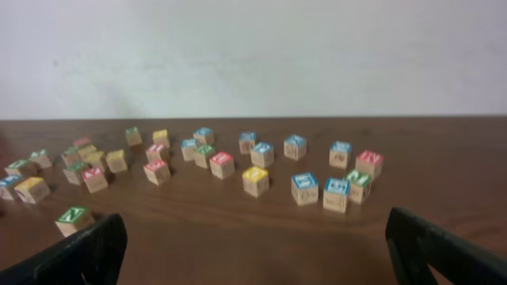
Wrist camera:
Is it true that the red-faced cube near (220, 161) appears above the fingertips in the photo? Yes.
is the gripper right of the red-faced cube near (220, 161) yes
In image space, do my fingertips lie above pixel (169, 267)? Yes.
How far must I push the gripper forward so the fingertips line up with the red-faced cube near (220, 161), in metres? The remaining forward travel before the fingers are even with the red-faced cube near (220, 161) is 0.302 metres.
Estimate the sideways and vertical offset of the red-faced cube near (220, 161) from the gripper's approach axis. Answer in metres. The alignment correction needed for the red-faced cube near (220, 161) in the gripper's own frame is 0.052 metres to the left and 0.137 metres down.
